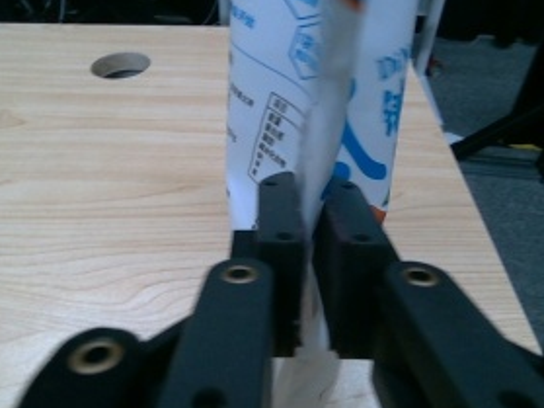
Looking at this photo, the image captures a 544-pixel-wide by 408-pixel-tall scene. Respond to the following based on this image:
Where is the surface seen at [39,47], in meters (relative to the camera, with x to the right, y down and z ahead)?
(-0.211, -0.142, 0.379)

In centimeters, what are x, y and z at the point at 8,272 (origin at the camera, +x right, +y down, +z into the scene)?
(-12.8, 3.3, 20.5)

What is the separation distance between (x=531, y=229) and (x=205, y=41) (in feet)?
3.283

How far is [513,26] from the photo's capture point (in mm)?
1692

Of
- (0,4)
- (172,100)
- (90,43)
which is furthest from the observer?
(0,4)

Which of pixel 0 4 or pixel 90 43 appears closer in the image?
pixel 90 43

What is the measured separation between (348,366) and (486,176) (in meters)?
1.185

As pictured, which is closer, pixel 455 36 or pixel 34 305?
pixel 34 305

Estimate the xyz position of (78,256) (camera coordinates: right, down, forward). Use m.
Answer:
(-0.097, 0.027, 0.213)

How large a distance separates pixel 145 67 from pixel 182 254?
0.686 ft

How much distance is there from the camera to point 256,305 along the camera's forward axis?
0.209ft

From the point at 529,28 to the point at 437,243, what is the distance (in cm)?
189.9

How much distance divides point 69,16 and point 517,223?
1708mm

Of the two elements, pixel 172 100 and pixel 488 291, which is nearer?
pixel 488 291

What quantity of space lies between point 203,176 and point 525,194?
115.1 centimetres

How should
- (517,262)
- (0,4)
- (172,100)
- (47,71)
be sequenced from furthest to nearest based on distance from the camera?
1. (0,4)
2. (517,262)
3. (47,71)
4. (172,100)

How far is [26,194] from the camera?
0.802 ft

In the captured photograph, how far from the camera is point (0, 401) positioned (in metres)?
0.163

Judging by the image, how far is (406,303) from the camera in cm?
6.4

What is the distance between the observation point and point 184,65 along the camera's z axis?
358 mm

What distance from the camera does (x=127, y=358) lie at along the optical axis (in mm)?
58

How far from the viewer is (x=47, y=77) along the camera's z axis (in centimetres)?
34.1

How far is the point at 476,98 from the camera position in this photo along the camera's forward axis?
146.5 centimetres
